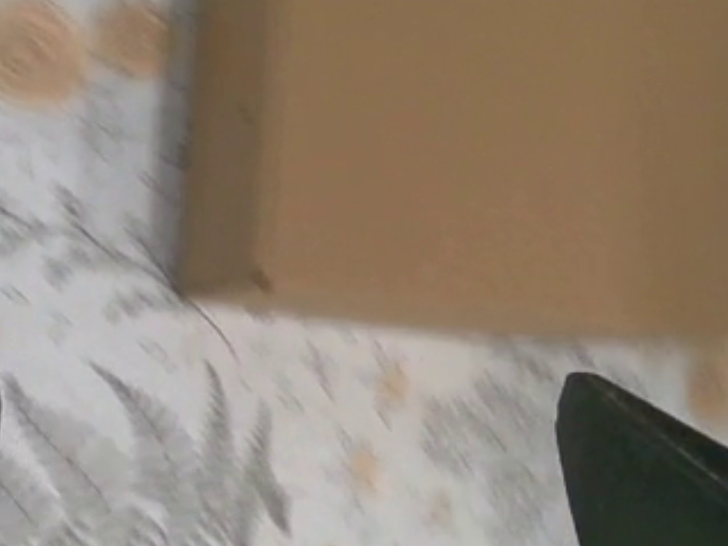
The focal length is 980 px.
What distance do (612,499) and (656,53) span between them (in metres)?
0.31

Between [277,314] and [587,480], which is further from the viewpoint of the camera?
[277,314]

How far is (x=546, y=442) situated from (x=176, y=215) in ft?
0.65

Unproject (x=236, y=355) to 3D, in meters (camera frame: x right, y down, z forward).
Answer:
(-0.048, 0.030, 0.361)

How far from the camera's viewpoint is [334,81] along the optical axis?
31.8 centimetres

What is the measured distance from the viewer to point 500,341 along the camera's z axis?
1.397 ft

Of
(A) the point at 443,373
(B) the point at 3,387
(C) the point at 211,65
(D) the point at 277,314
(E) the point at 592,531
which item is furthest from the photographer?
(A) the point at 443,373

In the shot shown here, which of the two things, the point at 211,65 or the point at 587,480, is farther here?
the point at 211,65

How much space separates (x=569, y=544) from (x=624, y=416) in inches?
13.37

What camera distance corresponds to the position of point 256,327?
1.202 feet

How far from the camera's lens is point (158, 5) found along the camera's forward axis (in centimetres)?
35.3

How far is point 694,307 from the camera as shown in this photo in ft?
1.34

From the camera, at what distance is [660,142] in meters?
0.40

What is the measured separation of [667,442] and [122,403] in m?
0.25

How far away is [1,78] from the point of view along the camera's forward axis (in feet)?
1.05

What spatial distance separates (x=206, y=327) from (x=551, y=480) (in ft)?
0.59

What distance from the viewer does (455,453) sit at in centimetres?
41.4

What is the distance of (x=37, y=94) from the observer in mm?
326

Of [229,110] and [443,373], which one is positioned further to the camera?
[443,373]

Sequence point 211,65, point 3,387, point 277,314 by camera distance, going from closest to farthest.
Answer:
point 3,387 < point 211,65 < point 277,314

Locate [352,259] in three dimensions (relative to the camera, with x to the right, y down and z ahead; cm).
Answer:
(-0.4, -0.4, 31.7)

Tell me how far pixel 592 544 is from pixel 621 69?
0.946ft

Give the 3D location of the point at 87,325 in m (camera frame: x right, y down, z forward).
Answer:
(-0.095, 0.018, 0.330)
